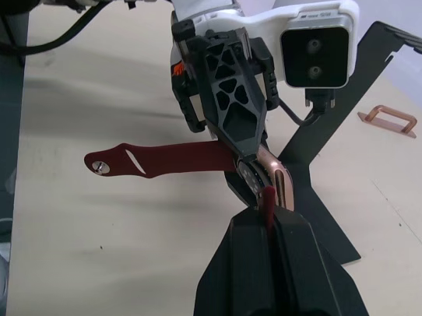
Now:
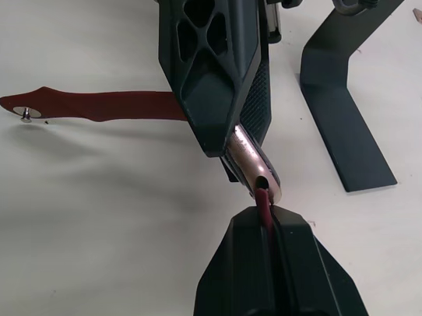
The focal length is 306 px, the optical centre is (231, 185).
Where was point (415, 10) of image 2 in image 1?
[359, 113]
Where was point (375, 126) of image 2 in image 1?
[338, 212]
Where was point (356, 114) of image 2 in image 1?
[320, 205]
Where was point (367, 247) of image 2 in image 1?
hidden
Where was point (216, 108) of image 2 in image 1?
moved
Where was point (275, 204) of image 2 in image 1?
on the gripper
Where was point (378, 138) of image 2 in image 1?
[341, 222]
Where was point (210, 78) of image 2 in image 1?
moved
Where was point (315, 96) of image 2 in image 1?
hidden
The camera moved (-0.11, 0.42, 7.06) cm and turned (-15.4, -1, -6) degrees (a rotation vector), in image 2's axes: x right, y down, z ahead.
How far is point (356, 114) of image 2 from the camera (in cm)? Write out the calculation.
Match in image 1: (320, 205)
Lens distortion: small
Corrected for the turn = (320, 205) rotated by (15.4, 1, 6) degrees = (329, 132)
Disparity in x = 329 - 356 = -27 px
Pixels from centre = 329 - 231 = 98 px
Depth = (focal length · move right - pixels from centre · move ahead) / disparity = (306 · (-0.11) - 98 · 7.06) / (-27) = (-33.66 - 691.88) / (-27) = -725.54 / (-27) = 26.9 cm
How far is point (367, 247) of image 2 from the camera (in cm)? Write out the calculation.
Match in image 1: hidden, so can't triangulate
Depth by eye ≈ 19.9 cm
